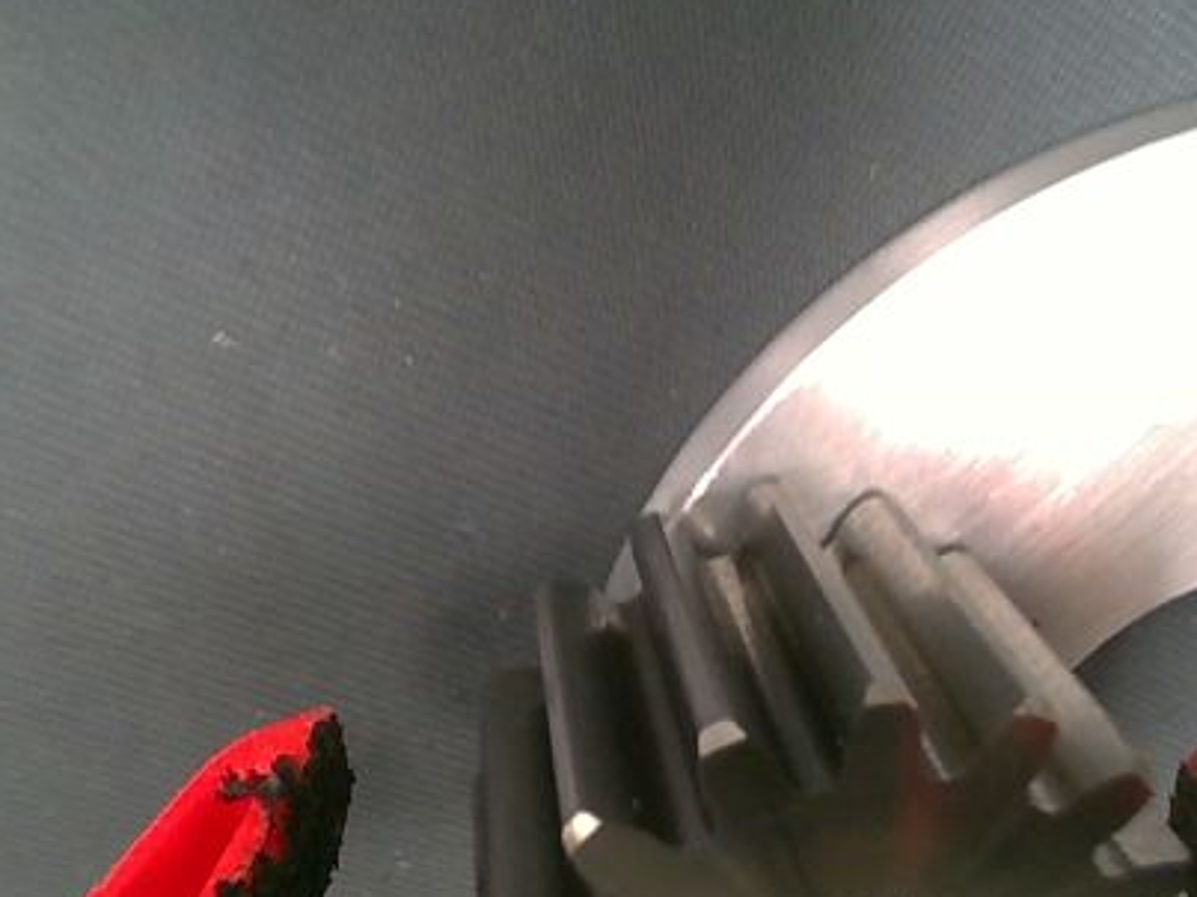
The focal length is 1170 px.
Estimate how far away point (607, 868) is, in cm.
7.2
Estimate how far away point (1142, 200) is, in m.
0.092
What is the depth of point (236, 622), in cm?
10.4
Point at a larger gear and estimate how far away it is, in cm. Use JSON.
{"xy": [821, 883], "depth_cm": 7.6}
